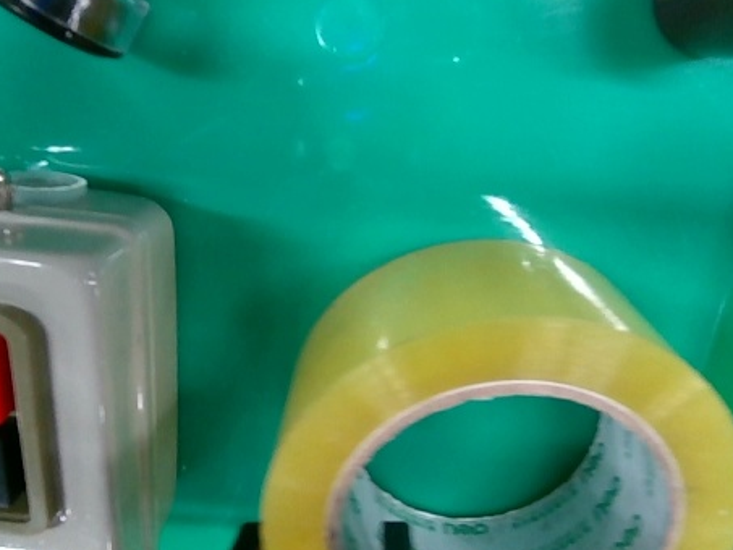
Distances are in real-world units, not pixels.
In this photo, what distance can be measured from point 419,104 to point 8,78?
0.10m

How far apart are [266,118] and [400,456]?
4.12 inches

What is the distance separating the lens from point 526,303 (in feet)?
0.40

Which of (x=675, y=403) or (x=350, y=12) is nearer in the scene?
(x=675, y=403)

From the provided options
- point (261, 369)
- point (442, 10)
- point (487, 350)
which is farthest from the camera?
point (261, 369)

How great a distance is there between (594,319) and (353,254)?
0.224 feet

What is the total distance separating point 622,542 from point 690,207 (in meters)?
0.09

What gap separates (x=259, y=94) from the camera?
0.496 feet

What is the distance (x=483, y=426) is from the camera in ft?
0.60

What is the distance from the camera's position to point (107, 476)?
0.13 m

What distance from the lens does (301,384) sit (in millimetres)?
140

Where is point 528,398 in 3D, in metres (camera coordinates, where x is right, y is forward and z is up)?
(0.047, 0.180, -0.036)

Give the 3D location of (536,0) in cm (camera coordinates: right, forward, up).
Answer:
(3.8, 14.4, 6.1)

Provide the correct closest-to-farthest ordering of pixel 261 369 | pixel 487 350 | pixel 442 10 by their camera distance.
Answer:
1. pixel 487 350
2. pixel 442 10
3. pixel 261 369

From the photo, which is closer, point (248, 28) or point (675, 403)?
point (675, 403)

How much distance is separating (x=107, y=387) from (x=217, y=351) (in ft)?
0.17

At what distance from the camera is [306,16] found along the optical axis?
145 mm

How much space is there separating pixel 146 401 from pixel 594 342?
0.325ft

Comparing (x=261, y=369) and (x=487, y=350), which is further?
(x=261, y=369)

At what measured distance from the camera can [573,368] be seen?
0.380ft

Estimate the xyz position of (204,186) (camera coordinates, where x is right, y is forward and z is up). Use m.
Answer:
(-0.040, 0.159, 0.022)

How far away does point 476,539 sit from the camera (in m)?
0.19

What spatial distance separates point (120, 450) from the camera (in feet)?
0.44
